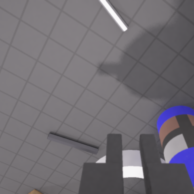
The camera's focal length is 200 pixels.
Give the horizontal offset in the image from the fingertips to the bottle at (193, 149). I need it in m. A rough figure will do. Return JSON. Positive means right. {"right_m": 0.05}
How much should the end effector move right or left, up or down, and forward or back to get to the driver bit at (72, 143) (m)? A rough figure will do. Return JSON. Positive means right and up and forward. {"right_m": -0.06, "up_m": -0.07, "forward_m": 0.07}
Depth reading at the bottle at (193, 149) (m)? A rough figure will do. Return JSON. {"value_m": 0.15}
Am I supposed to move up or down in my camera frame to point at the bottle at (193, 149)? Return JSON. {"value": "down"}
